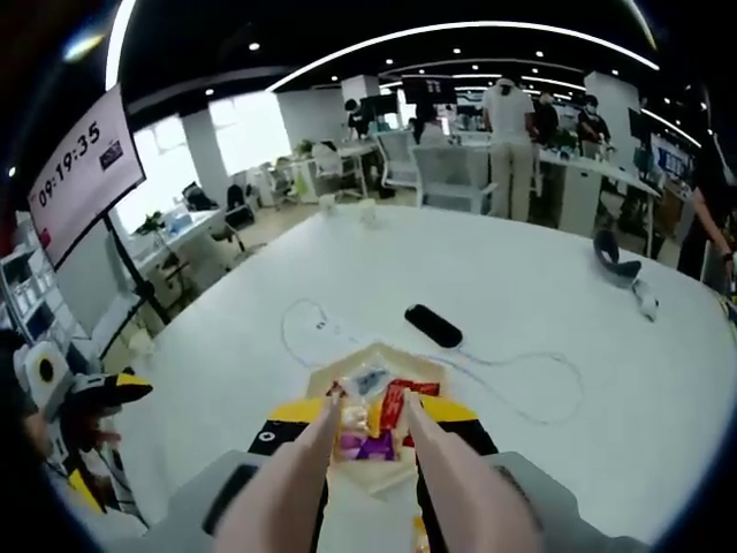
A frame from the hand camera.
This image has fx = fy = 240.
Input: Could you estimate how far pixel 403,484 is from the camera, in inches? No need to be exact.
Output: It's 9 in away.
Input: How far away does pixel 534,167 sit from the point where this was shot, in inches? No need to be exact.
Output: Roughly 67 in.
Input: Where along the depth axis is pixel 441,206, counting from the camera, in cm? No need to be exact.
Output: I'd estimate 160 cm.
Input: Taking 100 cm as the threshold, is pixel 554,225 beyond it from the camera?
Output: yes
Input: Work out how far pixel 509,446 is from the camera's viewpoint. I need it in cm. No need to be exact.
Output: The depth is 22 cm.
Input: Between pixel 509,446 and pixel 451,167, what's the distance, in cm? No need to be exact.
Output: Around 152 cm, point to point.
